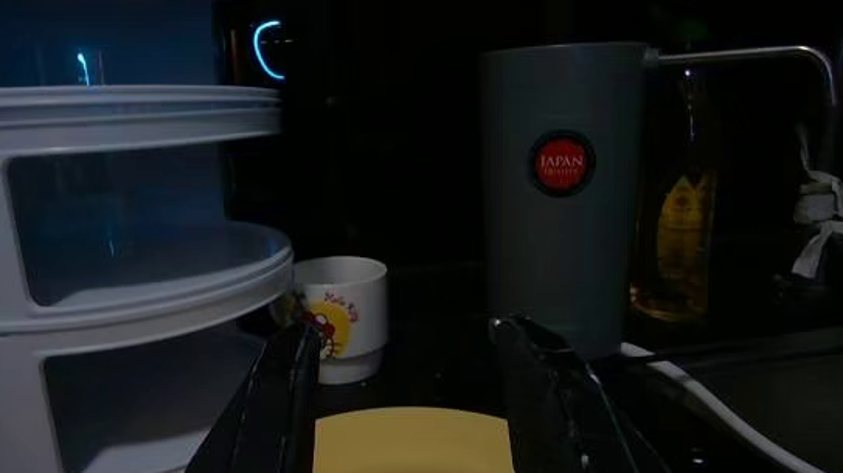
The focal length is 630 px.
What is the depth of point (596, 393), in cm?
8.2
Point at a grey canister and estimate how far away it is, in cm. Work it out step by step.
Pixel: (562, 106)
Edges: (485, 200), (635, 200)
Size in the image = 635 - 485 = 150 px
Physical size ≈ 11.2 cm
Distance = focal length * physical size / size in the image = 630 * 11.2 / 150 = 47.0 cm
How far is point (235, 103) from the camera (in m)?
0.35
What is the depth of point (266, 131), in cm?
38.5
